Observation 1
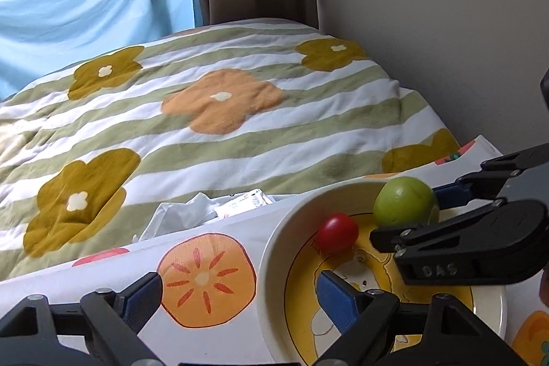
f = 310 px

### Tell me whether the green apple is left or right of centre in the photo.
right

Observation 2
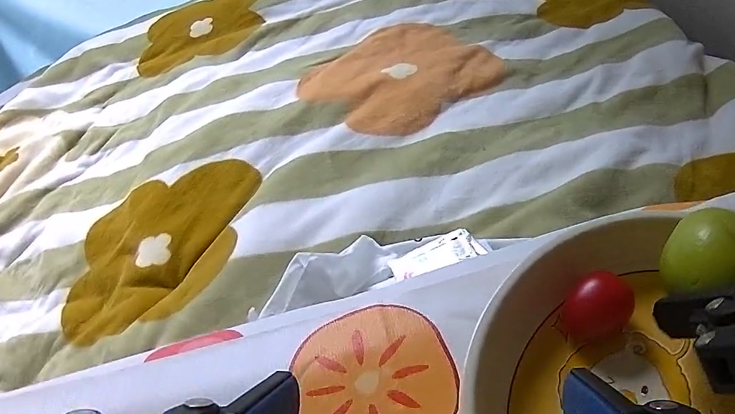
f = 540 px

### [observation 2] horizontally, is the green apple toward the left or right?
right

